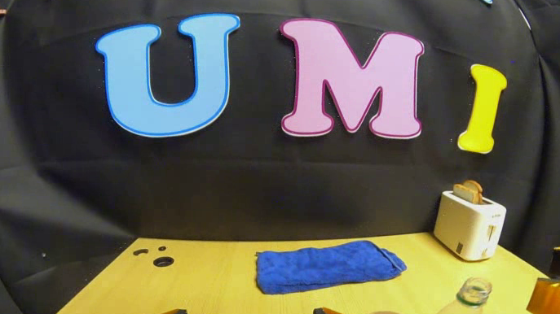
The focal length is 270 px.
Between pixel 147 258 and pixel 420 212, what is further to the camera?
pixel 420 212

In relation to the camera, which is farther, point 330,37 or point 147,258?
point 147,258

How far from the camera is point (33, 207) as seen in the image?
47.4cm

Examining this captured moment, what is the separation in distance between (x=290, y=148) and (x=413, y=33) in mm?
488

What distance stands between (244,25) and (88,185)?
61.0cm

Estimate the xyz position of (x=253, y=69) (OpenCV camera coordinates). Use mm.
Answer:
(-51, -219, 537)

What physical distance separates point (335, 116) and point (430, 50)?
0.363 meters

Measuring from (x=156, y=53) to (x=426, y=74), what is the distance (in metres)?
0.652

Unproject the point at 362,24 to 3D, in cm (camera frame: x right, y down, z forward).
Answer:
(20.8, -36.9, 53.2)

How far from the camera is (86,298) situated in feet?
1.150

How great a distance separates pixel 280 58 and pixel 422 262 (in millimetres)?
644

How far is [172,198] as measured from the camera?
0.608 metres

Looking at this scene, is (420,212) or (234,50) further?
(420,212)

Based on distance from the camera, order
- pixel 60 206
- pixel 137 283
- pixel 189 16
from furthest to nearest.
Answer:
pixel 60 206, pixel 189 16, pixel 137 283

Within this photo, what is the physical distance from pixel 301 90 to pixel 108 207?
61.1cm

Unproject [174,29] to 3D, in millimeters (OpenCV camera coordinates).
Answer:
(-224, -342, 491)

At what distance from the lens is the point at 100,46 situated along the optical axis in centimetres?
46.3

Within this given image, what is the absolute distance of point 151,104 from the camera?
51.9 centimetres

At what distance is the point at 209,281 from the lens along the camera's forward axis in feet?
1.596

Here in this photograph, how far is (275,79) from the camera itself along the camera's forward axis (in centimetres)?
54.6

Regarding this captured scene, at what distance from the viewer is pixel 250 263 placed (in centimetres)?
57.8

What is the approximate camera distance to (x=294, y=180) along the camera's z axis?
61.6 centimetres

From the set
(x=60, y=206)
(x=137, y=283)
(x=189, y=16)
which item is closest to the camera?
(x=137, y=283)
